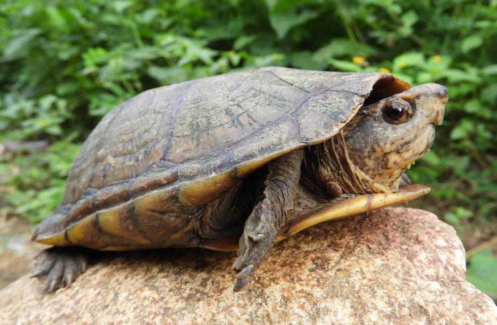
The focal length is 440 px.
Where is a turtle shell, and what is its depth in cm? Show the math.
Pixel: (197, 150)
Opposite edges: (33, 233), (391, 76)
Size in pixels = √((391 − 33)² + (233 − 76)²) = 391 px
Real size ≈ 14.2 cm
Distance from the camera = focal length × real size / size in pixels = 440 × 14.2 / 391 = 16.0 cm
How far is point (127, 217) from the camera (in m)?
0.16
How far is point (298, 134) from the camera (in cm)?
14.0
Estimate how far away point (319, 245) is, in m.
0.16
